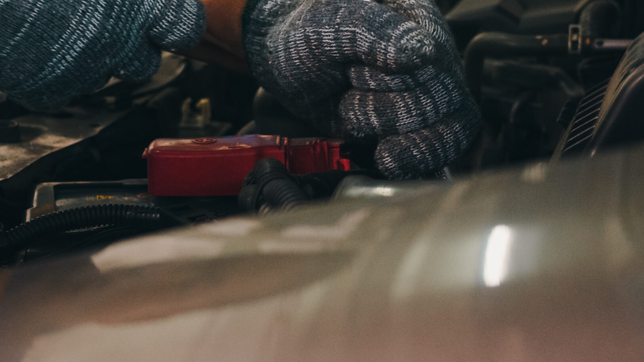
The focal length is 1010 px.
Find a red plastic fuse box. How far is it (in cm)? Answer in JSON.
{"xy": [232, 161], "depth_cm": 61.8}
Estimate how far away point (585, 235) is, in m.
0.40
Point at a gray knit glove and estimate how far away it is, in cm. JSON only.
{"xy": [51, 6], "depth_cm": 56.4}
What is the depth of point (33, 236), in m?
0.54
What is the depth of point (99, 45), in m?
0.59
